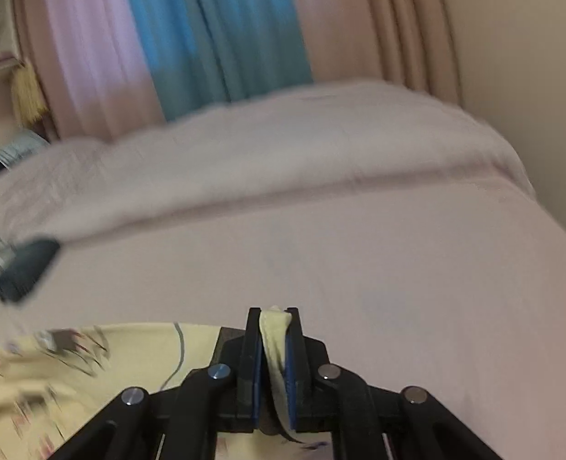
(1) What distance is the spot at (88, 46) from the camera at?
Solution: 1015 mm
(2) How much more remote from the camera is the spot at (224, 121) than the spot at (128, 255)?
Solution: 403 mm
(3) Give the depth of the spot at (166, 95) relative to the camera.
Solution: 1188 mm
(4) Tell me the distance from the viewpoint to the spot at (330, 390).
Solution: 69 mm
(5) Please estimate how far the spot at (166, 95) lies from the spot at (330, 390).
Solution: 1448 mm
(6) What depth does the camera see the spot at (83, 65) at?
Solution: 1077 mm
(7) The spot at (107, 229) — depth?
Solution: 609 mm
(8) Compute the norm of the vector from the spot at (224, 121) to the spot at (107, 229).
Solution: 540 mm
